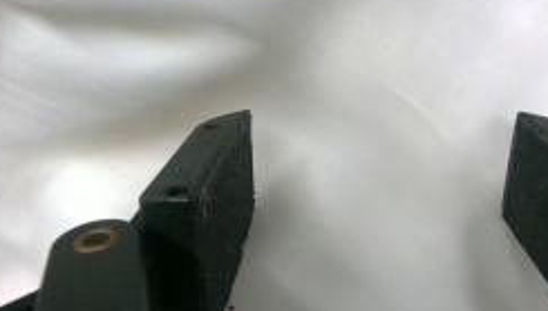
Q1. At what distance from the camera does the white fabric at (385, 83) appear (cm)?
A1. ~16.4 centimeters

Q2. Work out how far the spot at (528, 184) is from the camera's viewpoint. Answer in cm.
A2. ~9.1 centimeters

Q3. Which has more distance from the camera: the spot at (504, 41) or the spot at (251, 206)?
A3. The spot at (504, 41)

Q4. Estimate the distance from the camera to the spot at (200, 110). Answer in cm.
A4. ~17.4 centimeters

